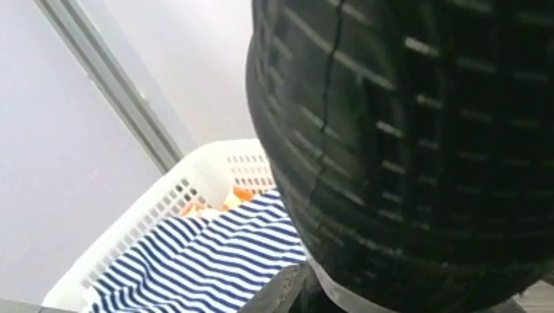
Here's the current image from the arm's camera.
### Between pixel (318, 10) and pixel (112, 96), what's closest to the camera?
pixel (318, 10)

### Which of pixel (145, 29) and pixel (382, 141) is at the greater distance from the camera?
pixel (145, 29)

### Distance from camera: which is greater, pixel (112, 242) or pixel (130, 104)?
pixel (130, 104)

